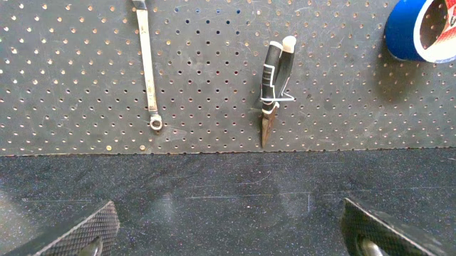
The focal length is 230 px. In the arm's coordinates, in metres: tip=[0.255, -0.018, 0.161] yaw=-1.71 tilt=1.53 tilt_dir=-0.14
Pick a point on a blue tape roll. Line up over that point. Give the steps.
Blue tape roll: pixel (415, 28)
Spot straight below the gripper: below the picture
Error right in the picture ≈ 0.213 m
Error up in the picture ≈ 0.247 m
Picture right, in the arm's axes = (cos(yaw), sin(yaw)) = (cos(-1.71), sin(-1.71)) = (-0.139, -0.990)
Picture up, in the arm's axes = (-sin(yaw), cos(yaw)) = (0.990, -0.139)
Move = error right × picture right + error up × picture up = 0.213 × (-0.139, -0.990) + 0.247 × (0.990, -0.139) = (0.215, -0.245) m
Goal = tip + move = (0.255, -0.018) + (0.215, -0.245) = (0.470, -0.263) m
Length of the move = √(0.215² + (-0.245)²) = 0.326 m
Lined up before the move (within 0.02 m)? 0.326 ≥ 0.02, so no
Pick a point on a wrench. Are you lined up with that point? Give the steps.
Wrench: pixel (148, 64)
Spot straight below the gripper: below the picture
Error right in the picture ≈ -0.116 m
Error up in the picture ≈ 0.237 m
Picture right, in the arm's axes = (cos(yaw), sin(yaw)) = (cos(-1.71), sin(-1.71)) = (-0.139, -0.990)
Picture up, in the arm's axes = (-sin(yaw), cos(yaw)) = (0.990, -0.139)
Move = error right × picture right + error up × picture up = -0.116 × (-0.139, -0.990) + 0.237 × (0.990, -0.139) = (0.251, 0.082) m
Goal = tip + move = (0.255, -0.018) + (0.251, 0.082) = (0.506, 0.064) m
Length of the move = √(0.251² + 0.082²) = 0.264 m
Lined up (within 0.02 m)? 0.264 ≥ 0.02, so no
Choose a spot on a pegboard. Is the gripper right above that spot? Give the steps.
Pegboard: pixel (71, 84)
Spot straight below the gripper: below the picture
Error right in the picture ≈ -0.225 m
Error up in the picture ≈ 0.227 m
Picture right, in the arm's axes = (cos(yaw), sin(yaw)) = (cos(-1.71), sin(-1.71)) = (-0.139, -0.990)
Picture up, in the arm's axes = (-sin(yaw), cos(yaw)) = (0.990, -0.139)
Move = error right × picture right + error up × picture up = -0.225 × (-0.139, -0.990) + 0.227 × (0.990, -0.139) = (0.256, 0.191) m
Goal = tip + move = (0.255, -0.018) + (0.256, 0.191) = (0.511, 0.173) m
Length of the move = √(0.256² + 0.191²) = 0.319 m
Lined up (within 0.02 m)? 0.319 ≥ 0.02, so no
